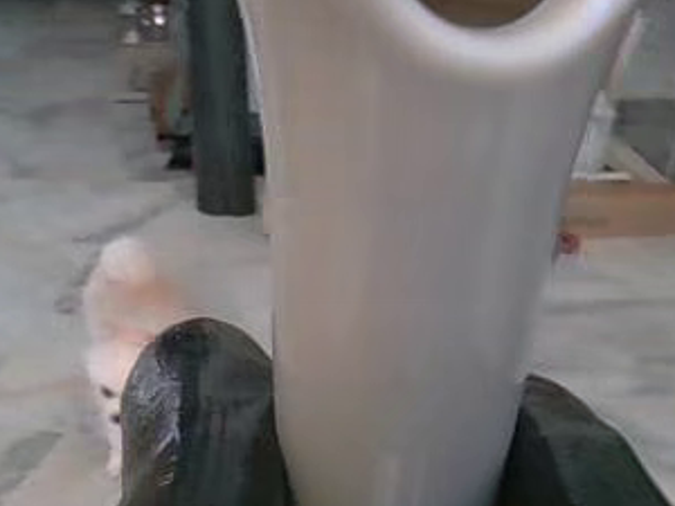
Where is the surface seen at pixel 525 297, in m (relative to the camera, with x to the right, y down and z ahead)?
(0.014, 0.003, 0.069)

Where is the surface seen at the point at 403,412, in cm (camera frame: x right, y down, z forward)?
(0.5, 1.2, 6.9)

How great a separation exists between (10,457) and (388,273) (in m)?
1.291

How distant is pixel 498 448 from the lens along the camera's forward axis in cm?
7.5

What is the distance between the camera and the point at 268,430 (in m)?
0.080

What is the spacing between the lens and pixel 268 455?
0.254 ft

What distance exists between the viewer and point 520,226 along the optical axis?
0.213 ft

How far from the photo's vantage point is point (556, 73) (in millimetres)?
61

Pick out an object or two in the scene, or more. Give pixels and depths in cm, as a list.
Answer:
- broom handle (399, 363): 6.7 cm

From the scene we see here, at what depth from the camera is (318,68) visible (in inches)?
2.35

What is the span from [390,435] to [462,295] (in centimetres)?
1.3

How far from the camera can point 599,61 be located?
0.212ft

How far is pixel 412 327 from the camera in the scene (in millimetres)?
65
